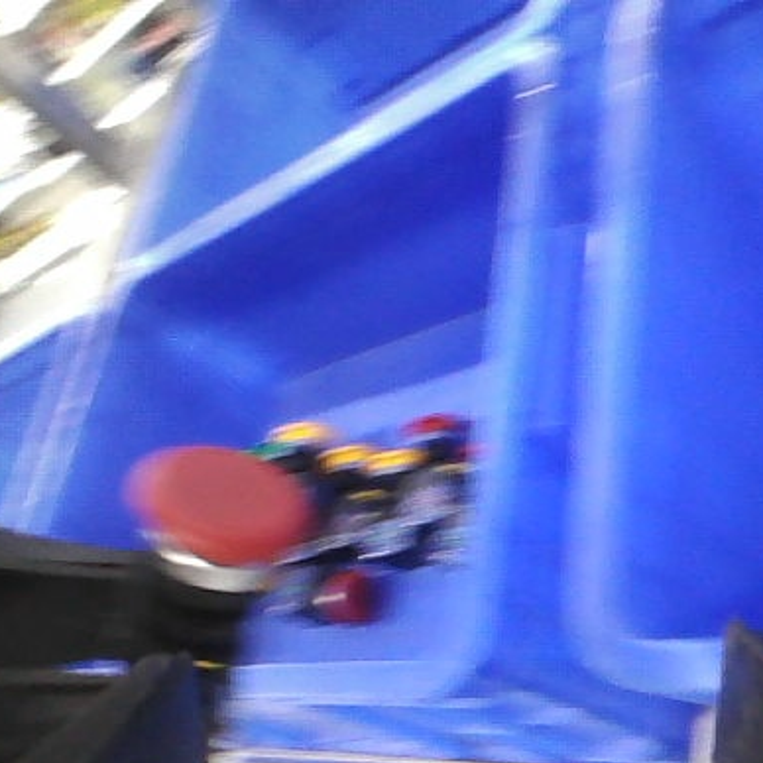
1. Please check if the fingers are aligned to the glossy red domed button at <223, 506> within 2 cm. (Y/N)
N
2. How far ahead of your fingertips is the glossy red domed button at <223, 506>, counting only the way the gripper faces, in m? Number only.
0.095
